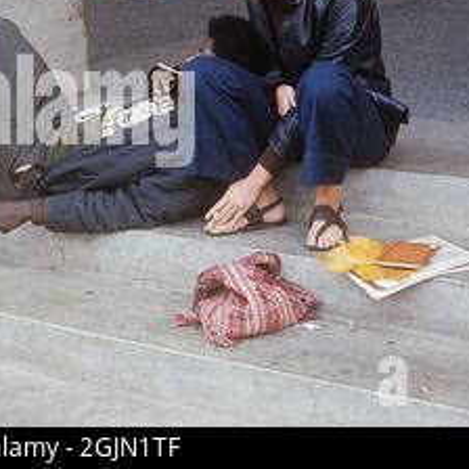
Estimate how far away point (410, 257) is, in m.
3.95
